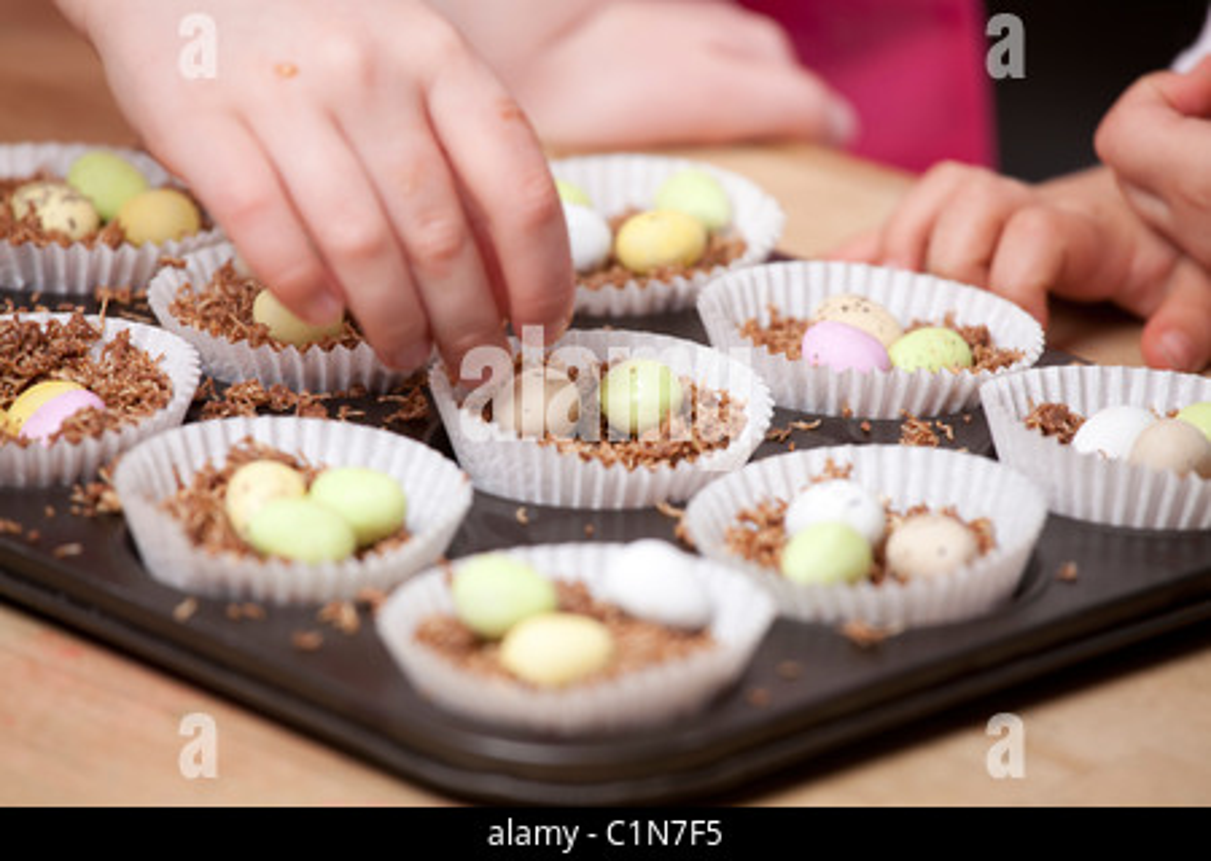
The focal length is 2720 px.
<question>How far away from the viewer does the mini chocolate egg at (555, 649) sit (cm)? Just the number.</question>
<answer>45.9</answer>
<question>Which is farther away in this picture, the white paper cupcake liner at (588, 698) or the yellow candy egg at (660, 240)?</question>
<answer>yellow candy egg</answer>
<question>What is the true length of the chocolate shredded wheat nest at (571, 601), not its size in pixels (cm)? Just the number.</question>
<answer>5.1</answer>
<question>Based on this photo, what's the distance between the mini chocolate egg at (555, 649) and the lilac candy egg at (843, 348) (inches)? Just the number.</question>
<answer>6.4</answer>
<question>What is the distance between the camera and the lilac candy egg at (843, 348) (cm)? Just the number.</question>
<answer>59.9</answer>
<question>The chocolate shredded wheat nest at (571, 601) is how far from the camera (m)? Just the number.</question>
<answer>0.484</answer>
